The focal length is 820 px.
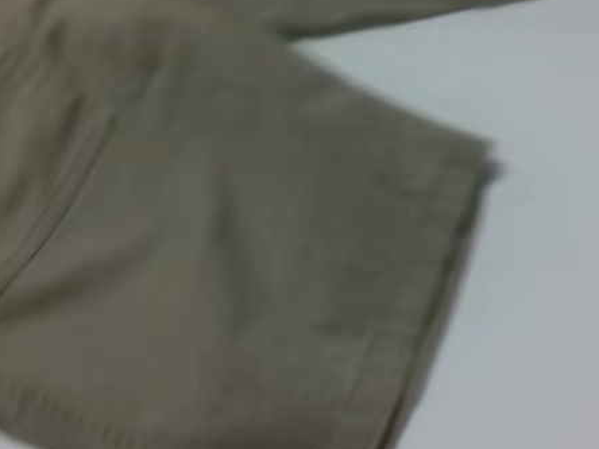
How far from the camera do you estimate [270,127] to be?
0.440 m

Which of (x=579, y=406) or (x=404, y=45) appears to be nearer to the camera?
(x=579, y=406)

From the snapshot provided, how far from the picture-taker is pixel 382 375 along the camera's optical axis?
0.398m

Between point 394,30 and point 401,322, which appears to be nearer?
point 401,322

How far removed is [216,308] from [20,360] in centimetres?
9.4

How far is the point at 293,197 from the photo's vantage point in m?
0.427

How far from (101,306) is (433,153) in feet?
0.624

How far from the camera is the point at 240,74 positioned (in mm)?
449

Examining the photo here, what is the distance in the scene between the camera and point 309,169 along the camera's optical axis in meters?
0.433

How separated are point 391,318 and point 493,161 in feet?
0.346

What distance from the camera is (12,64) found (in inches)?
17.16

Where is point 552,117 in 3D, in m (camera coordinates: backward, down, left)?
(-0.455, -0.059, -0.139)

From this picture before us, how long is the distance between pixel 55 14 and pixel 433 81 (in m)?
0.214

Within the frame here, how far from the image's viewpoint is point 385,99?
45.1 centimetres

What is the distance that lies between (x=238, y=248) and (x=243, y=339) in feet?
0.151

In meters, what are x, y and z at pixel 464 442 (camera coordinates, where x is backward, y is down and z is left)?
(-0.390, 0.101, -0.076)

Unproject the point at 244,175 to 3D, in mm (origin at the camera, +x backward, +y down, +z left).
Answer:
(-429, -25, 29)

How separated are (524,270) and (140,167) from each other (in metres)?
0.203

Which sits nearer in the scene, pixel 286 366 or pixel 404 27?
pixel 286 366

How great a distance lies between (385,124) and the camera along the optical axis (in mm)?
445

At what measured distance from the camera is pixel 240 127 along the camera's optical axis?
438 millimetres
